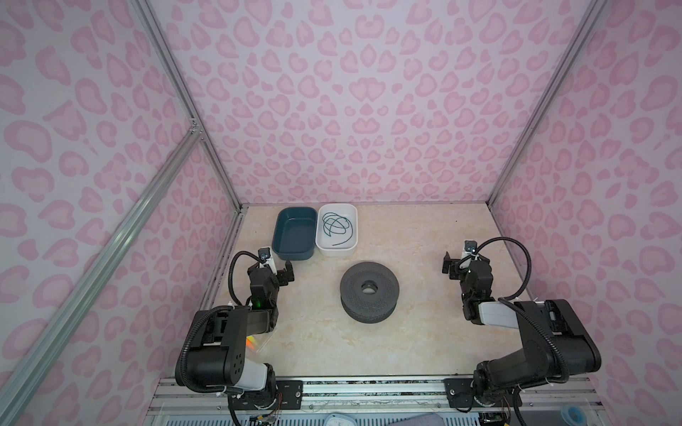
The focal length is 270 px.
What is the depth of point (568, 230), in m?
0.847
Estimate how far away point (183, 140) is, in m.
0.881
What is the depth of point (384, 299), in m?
0.900
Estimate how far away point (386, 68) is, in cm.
84.2
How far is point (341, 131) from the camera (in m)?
0.999
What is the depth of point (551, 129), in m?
0.904
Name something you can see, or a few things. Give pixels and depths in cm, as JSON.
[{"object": "dark grey spool", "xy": [369, 290], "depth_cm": 94.8}, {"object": "diagonal aluminium frame bar", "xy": [85, 290], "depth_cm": 53.2}, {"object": "dark teal plastic bin", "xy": [296, 230], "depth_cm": 114.1}, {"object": "dark green cable", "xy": [333, 222], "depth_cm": 115.0}, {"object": "white plastic bin", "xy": [336, 227], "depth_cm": 109.5}, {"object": "aluminium base rail", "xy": [163, 395], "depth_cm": 76.9}]
